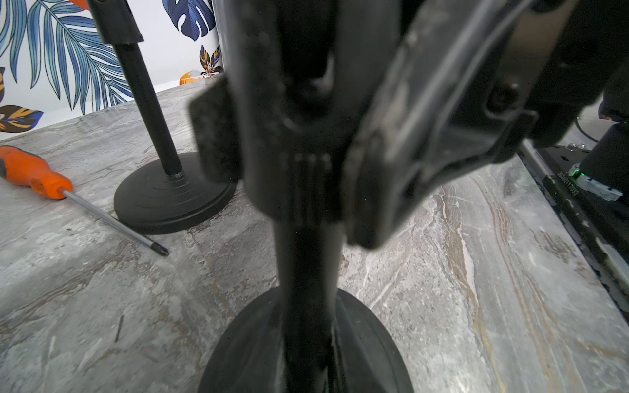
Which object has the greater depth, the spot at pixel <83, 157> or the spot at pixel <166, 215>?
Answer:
The spot at pixel <83, 157>.
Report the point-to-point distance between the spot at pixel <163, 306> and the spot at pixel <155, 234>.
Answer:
~6.9cm.
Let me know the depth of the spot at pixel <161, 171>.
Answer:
~23.0cm.
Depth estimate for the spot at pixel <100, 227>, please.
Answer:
~19.8cm.
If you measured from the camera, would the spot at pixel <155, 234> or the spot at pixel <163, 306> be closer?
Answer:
The spot at pixel <163, 306>.
